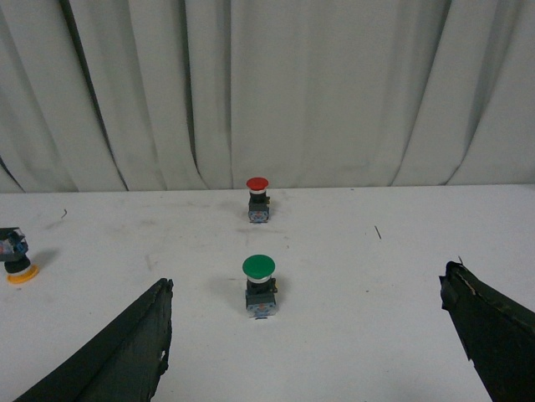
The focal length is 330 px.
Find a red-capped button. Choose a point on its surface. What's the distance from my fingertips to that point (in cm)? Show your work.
Where the fingertips would meet: at (294, 280), depth ≈ 10.0 cm
Red-capped button: at (257, 183), depth ≈ 57.4 cm
Ahead = object depth − fingertip depth = 57.4 − 10.0 = 47.4 cm
Right of the fingertips ≈ -2.7 cm
Down from the fingertips ≈ -5.9 cm
Total distance = √(ahead² + right² + down²) = √(47.4² + (-2.7)² + (-5.9)²) = 47.8 cm
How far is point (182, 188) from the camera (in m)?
0.714
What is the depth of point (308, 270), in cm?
49.3
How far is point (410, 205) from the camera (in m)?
0.642
